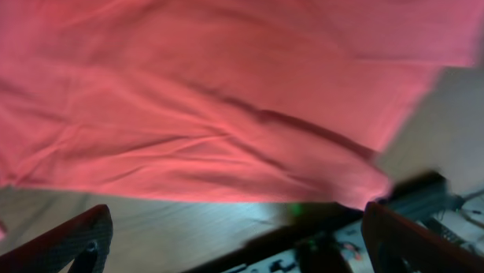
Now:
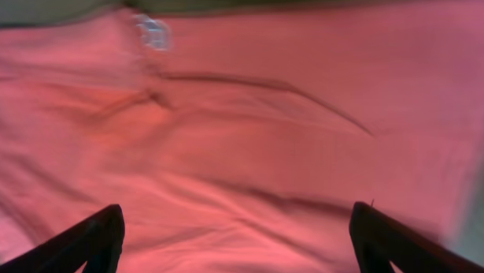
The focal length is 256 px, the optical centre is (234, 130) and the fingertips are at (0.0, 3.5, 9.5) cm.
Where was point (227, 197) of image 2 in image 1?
[200, 103]
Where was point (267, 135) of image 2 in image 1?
[256, 40]
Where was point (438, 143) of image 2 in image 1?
[398, 77]
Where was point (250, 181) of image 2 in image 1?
[228, 87]
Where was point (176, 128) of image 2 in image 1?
[152, 12]
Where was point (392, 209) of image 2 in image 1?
[345, 129]
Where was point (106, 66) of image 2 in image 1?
out of view
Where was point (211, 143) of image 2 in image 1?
[193, 40]
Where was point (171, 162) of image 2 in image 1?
[141, 56]
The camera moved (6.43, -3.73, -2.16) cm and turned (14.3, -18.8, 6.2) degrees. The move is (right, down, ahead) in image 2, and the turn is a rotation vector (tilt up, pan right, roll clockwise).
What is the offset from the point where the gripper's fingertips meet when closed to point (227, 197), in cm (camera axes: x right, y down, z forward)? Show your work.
Same point in image 1: (200, 103)
Lens distortion: small
Corrected for the turn = (200, 103) rotated by (-14.3, 18.8, -6.2) degrees = (286, 167)
Disparity in x = 286 - 227 = 59 px
Pixels from centre = 286 - 234 = 52 px
Depth = (focal length * move right - pixels from centre * move ahead) / disparity = (256 * 6.43 - 52 * (-2.16)) / 59 = (1646.08 - (-112.32)) / 59 = 1758.4 / 59 = 29.8 cm
Right of the camera = (x - centre x) * depth / focal length = (227 - 234) * 29.8 / 256 = -0.8 cm
Down from the camera = (y - centre y) * depth / focal length = (197 - 130) * 29.8 / 256 = 7.8 cm
From the fingertips = (right, down, depth) - fingertips = (-0.8, 7.8, 29.8) - (0.0, 3.5, 9.5) = (-0.8, 4.3, 20.3) cm
Is that point where the fingertips would close? no
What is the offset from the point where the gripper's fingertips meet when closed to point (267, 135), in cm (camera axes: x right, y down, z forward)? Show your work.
Same point in image 1: (256, 40)
Lens distortion: small
Corrected for the turn = (256, 40) rotated by (-14.3, 18.8, -6.2) degrees = (336, 97)
Disparity in x = 336 - 267 = 69 px
Pixels from centre = 336 - 234 = 102 px
Depth = (focal length * move right - pixels from centre * move ahead) / disparity = (256 * 6.43 - 102 * (-2.16)) / 69 = (1646.08 - (-220.32)) / 69 = 1866.4 / 69 = 27.0 cm
Right of the camera = (x - centre x) * depth / focal length = (267 - 234) * 27.0 / 256 = 3.5 cm
Down from the camera = (y - centre y) * depth / focal length = (135 - 130) * 27.0 / 256 = 0.5 cm
From the fingertips = (right, down, depth) - fingertips = (3.5, 0.5, 27.0) - (0.0, 3.5, 9.5) = (3.5, -3.0, 17.5) cm
Is that point where the fingertips would close? no
